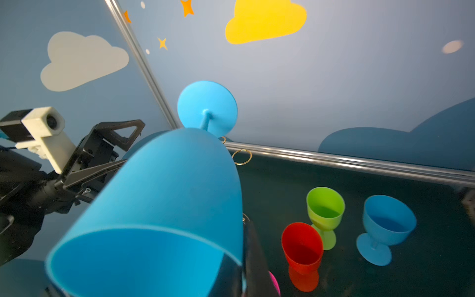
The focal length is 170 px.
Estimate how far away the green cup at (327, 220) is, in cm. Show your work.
Physical span ≈ 18.2 cm
Opposite edges: (323, 187), (331, 249)
Span in the image = √((331 - 323)² + (249 - 187)²) = 63 px
Distance from the camera = focal length · physical span / span in the image = 170 · 18.2 / 63 = 49.1 cm
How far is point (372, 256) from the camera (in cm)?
43.9
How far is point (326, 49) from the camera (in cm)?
47.9
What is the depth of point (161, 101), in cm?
91.2
